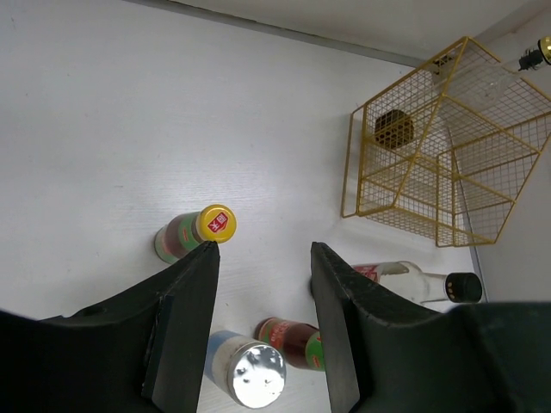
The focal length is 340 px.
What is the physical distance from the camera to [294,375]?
0.49m

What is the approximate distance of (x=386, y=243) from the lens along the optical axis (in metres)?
0.63

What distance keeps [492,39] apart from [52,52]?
0.89 metres

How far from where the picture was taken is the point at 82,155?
0.41m

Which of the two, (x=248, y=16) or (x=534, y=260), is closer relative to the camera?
(x=248, y=16)

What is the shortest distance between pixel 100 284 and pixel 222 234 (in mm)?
211

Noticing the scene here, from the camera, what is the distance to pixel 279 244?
0.52 meters

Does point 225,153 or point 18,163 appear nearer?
point 18,163

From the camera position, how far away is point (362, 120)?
65.7cm

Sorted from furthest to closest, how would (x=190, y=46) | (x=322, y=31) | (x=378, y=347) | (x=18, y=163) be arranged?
(x=322, y=31) → (x=190, y=46) → (x=18, y=163) → (x=378, y=347)

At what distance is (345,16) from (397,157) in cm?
28.4

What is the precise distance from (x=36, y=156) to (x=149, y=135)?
132 mm

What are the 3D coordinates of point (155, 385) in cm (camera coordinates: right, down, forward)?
(-2.7, 3.8, 7.3)

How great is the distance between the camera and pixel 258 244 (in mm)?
503

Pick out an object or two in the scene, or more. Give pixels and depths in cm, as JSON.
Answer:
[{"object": "basket", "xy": [430, 172], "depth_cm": 72.4}]

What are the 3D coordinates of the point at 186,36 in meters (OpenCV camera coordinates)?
(-0.140, -0.267, 0.510)

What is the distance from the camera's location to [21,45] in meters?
0.40

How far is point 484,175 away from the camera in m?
0.76
